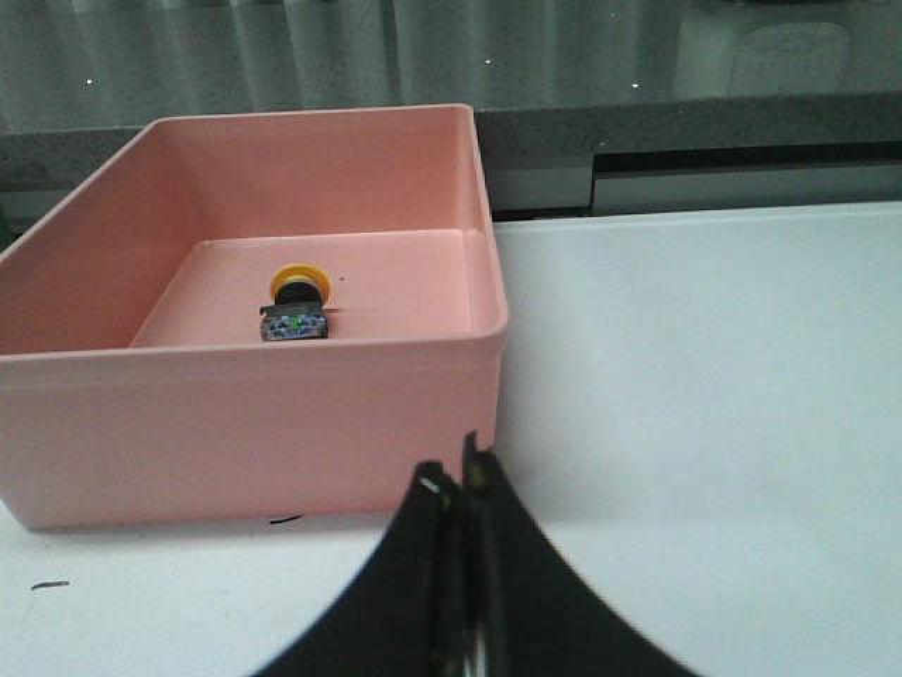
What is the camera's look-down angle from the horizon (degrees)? 34
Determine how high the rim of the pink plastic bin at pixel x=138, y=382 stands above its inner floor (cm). 9.9
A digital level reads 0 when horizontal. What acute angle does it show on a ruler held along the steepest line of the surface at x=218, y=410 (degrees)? 87
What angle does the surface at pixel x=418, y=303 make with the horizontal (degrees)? 1
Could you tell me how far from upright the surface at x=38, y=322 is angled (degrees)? 4
